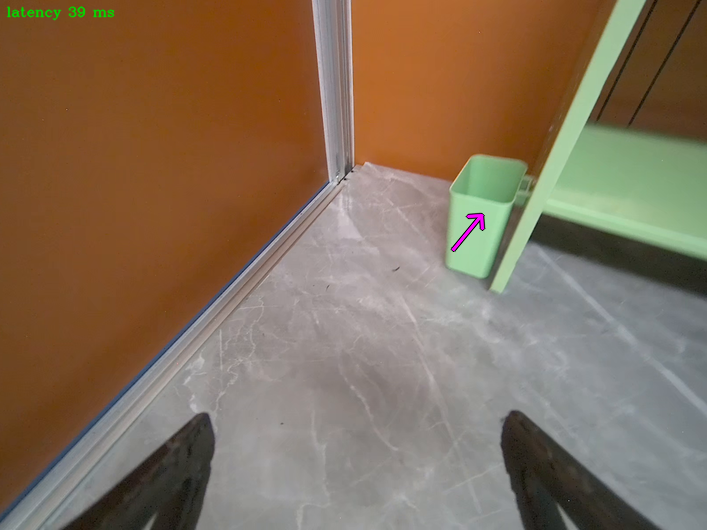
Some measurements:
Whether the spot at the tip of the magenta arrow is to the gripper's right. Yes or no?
yes
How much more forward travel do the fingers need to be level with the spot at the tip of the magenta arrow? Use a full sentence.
Moving straight along its axis, the tool tip reaches the level of the spot at the tip of the magenta arrow after 0.214 metres.
